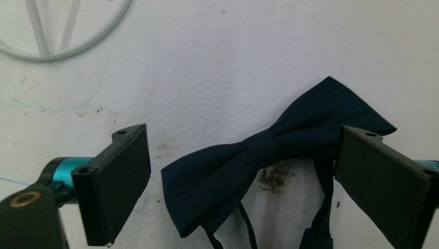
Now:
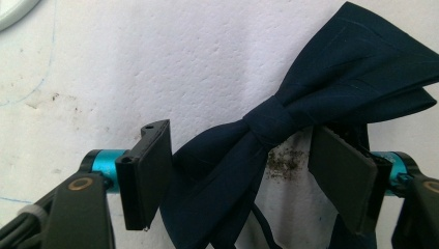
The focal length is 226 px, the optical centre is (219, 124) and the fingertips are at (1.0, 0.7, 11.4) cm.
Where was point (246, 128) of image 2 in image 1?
[243, 147]
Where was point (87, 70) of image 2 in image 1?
[128, 92]
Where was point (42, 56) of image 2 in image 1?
[95, 79]
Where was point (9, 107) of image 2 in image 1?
[61, 114]
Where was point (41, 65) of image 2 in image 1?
[93, 85]
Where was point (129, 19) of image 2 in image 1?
[167, 59]
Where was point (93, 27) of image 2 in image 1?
[138, 62]
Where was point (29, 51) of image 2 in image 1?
[86, 74]
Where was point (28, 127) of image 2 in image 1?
[73, 131]
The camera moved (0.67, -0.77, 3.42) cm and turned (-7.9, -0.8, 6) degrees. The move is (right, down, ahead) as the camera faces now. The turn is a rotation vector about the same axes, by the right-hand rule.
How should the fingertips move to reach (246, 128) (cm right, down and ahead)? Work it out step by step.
In image 1: (243, 147)
Lens distortion: small
Corrected for the turn = (243, 147) rotated by (7.9, 0.8, -6) degrees = (247, 113)
Disparity in y = 113 − 128 = -15 px
Pixels from centre = 113 − 124 = -11 px
Depth = (focal length × move down − pixels from centre × move ahead) ÷ disparity = (226 × (-0.77) − (-11) × 3.42) ÷ (-15) = (-174.02 − (-37.62)) ÷ (-15) = -136.4 ÷ (-15) = 9.1 cm
Right of the camera = (x − centre x) × depth ÷ focal length = (246 − 219) × 9.1 ÷ 226 = 1.1 cm
Down from the camera = (y − centre y) × depth ÷ focal length = (128 − 124) × 9.1 ÷ 226 = 0.2 cm
From the fingertips = (right, down, depth) − fingertips = (1.1, 0.2, 9.1) − (1.0, 0.7, 11.4) = (0.1, -0.5, -2.3) cm
Between the fingers? maybe
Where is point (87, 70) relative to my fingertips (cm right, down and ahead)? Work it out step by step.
In image 1: (128, 92)
Lens distortion: small
Corrected for the turn = (128, 92) rotated by (7.9, 0.8, -6) degrees = (125, 70)
Disparity in x = 125 − 87 = 38 px
Pixels from centre = 125 − 219 = -94 px
Depth = (focal length × move right − pixels from centre × move ahead) ÷ disparity = (226 × 0.67 − (-94) × 3.42) ÷ 38 = (151.42 − (-321.48)) ÷ 38 = 472.9 ÷ 38 = 12.4 cm
Right of the camera = (x − centre x) × depth ÷ focal length = (87 − 219) × 12.4 ÷ 226 = -7.2 cm
Down from the camera = (y − centre y) × depth ÷ focal length = (70 − 124) × 12.4 ÷ 226 = -3.0 cm
From the fingertips = (right, down, depth) − fingertips = (-7.2, -3.0, 12.4) − (1.0, 0.7, 11.4) = (-8.2, -3.7, 1.0) cm
Between the fingers? no
